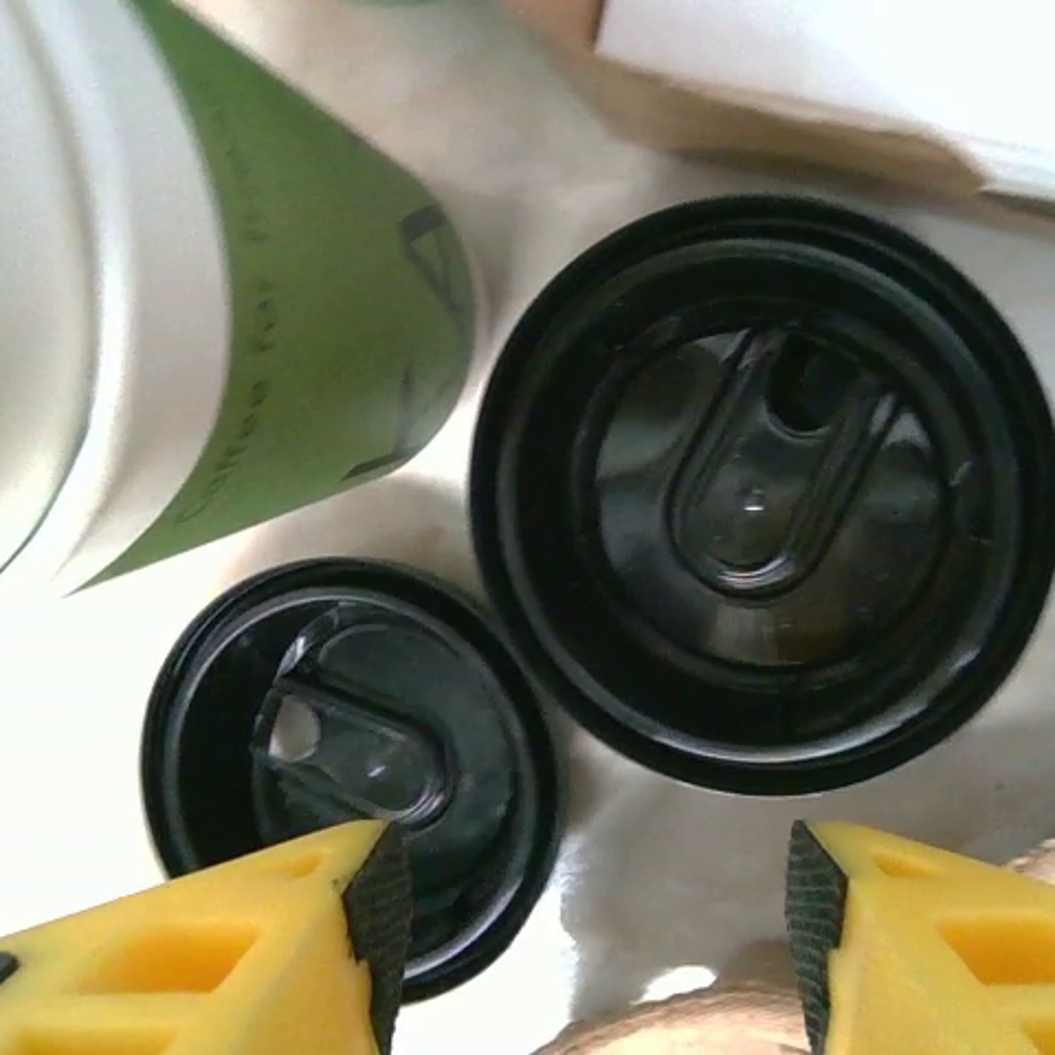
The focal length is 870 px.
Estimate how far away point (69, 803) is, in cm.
22.3
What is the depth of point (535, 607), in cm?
14.6
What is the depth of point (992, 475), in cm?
11.5
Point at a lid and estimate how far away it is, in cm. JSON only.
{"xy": [341, 691], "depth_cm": 19.2}
